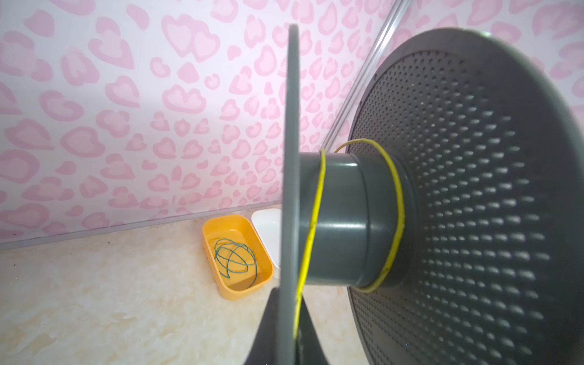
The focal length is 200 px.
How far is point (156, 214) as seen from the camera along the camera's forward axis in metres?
0.663

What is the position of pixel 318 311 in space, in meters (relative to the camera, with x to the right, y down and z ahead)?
(0.108, 0.374, 0.637)

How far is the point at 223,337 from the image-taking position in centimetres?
48.9

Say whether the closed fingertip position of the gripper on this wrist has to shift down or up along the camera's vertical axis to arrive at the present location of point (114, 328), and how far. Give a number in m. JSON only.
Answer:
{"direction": "down", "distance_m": 0.235}

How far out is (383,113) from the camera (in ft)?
0.419

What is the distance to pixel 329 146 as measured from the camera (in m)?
0.925

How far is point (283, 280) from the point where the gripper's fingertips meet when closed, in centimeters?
4.8

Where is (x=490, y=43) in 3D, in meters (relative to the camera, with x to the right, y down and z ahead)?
(0.070, -0.044, 0.069)

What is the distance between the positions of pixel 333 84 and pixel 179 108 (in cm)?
53.0

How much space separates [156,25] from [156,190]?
1.312ft

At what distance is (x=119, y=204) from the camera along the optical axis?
1.890 ft

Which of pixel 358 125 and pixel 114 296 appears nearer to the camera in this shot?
pixel 358 125

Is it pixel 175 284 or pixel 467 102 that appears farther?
pixel 175 284

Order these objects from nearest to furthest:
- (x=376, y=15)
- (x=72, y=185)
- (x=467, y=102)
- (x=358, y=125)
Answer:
(x=467, y=102), (x=358, y=125), (x=72, y=185), (x=376, y=15)

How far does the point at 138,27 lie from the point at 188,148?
0.274 m

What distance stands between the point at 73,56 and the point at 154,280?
0.477 m

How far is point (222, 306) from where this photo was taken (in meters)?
0.539

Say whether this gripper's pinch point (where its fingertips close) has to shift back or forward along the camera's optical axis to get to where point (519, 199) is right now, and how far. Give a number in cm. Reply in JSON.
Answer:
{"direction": "back", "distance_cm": 3.4}

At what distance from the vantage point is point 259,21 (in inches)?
20.01

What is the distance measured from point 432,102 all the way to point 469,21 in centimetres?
74.8

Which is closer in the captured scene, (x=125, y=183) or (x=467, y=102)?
(x=467, y=102)

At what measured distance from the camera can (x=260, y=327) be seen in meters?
0.070

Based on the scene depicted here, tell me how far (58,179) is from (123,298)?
0.293m

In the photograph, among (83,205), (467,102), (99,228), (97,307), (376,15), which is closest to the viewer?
(467,102)

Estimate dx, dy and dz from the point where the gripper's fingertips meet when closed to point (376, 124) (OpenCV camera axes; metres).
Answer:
(0.061, -0.086, 0.039)

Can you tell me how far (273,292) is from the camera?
0.291 ft

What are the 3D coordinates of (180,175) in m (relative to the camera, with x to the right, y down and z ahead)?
(-0.319, -0.021, 0.632)
